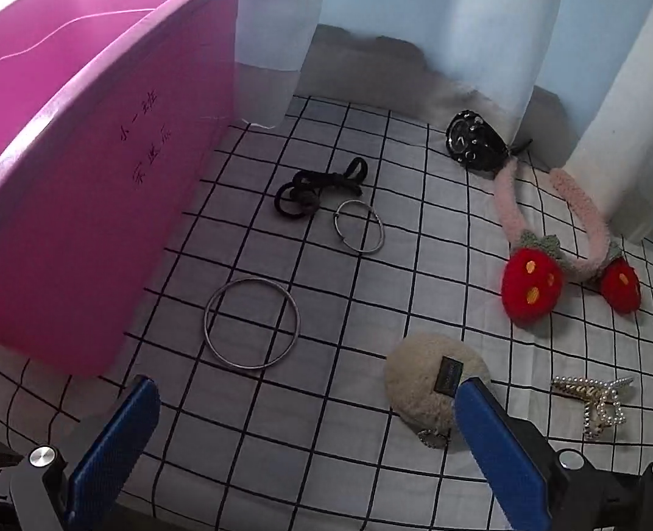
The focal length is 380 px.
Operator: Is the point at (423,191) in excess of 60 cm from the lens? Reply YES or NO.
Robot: NO.
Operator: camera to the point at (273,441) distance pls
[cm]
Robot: Roughly 22.4 cm.
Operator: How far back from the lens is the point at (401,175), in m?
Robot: Maybe 0.353 m.
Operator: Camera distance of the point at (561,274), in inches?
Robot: It's roughly 11.1 in from the lens.
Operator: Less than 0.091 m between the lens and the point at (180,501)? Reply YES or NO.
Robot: NO.
